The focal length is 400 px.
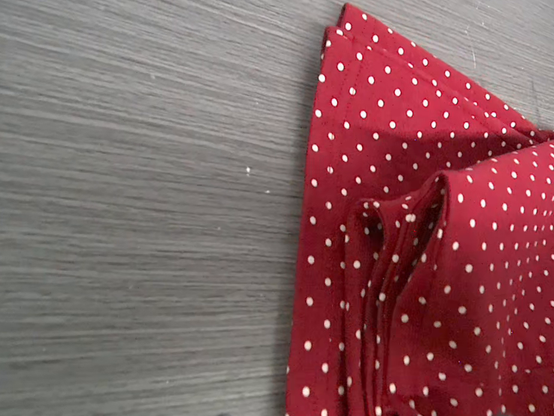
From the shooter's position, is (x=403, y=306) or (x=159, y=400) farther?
(x=403, y=306)

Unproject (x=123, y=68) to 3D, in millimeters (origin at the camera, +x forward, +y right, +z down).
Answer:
(188, -63, -55)

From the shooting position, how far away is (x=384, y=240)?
0.18 m

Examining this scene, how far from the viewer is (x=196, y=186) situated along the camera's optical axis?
0.601 ft

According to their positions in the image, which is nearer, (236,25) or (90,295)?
(90,295)

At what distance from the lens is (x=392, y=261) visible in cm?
18.2

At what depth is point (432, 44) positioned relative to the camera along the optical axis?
259 mm

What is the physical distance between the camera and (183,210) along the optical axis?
17.9cm

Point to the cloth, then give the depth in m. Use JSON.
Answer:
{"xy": [484, 273], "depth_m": 0.182}

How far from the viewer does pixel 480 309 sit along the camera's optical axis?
0.18 m

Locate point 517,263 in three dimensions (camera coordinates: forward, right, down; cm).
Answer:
(20.4, 13.6, 2.9)

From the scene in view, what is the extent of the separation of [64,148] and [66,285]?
49mm

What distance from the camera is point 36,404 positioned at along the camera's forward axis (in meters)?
0.15

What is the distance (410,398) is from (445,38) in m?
0.22

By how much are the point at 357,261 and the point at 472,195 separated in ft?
0.21

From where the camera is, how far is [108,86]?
18.5 cm

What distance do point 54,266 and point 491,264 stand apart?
0.19 m

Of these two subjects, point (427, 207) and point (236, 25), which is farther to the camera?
point (236, 25)
